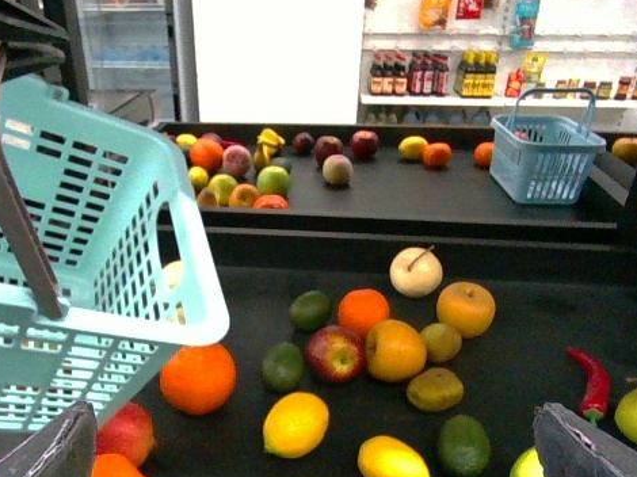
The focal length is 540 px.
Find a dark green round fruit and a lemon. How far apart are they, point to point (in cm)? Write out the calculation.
Dark green round fruit: pixel (464, 443), depth ~ 59.1 cm
Lemon: pixel (296, 423), depth ~ 61.1 cm
Difference in the image plane ~ 18.5 cm
Depth difference = 61.1 - 59.1 = 2.0 cm
Distance = sqrt(difference in the image plane**2 + depth difference**2) = sqrt(18.5**2 + 2.0**2) = 18.6 cm
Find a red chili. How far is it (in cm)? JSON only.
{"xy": [594, 404], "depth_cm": 66.6}
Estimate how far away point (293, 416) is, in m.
0.616
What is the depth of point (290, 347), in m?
0.742
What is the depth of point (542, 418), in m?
0.098
